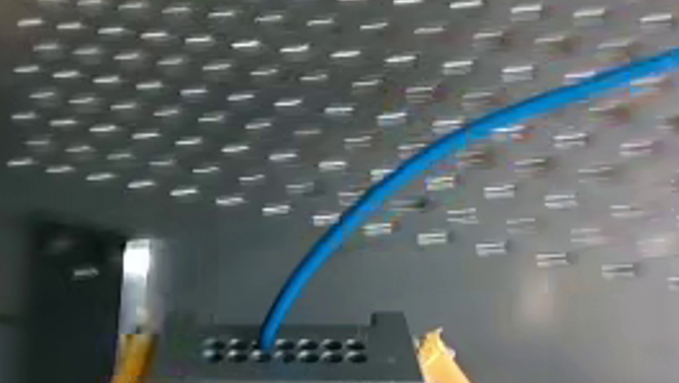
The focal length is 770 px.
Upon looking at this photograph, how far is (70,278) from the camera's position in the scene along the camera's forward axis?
31.6 cm

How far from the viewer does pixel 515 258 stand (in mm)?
270

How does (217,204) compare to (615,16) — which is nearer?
(615,16)

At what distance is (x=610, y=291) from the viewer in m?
0.262

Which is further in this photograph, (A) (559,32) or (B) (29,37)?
(B) (29,37)

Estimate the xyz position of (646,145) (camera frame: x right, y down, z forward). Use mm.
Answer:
(98, -14, 260)

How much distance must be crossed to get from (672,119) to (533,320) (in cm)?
7.7

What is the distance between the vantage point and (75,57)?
0.318 metres

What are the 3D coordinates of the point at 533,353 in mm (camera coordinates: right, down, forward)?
(66, 55, 268)

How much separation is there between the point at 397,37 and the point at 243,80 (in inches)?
2.37

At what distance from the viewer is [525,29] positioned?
0.271 meters

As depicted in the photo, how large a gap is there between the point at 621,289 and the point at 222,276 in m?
0.143

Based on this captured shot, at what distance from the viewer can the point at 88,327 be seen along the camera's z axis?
31.3 cm

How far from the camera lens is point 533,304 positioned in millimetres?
268

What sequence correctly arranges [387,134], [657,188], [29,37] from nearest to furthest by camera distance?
[657,188] < [387,134] < [29,37]

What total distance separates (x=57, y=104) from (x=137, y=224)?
62 millimetres

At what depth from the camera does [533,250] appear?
0.881 ft
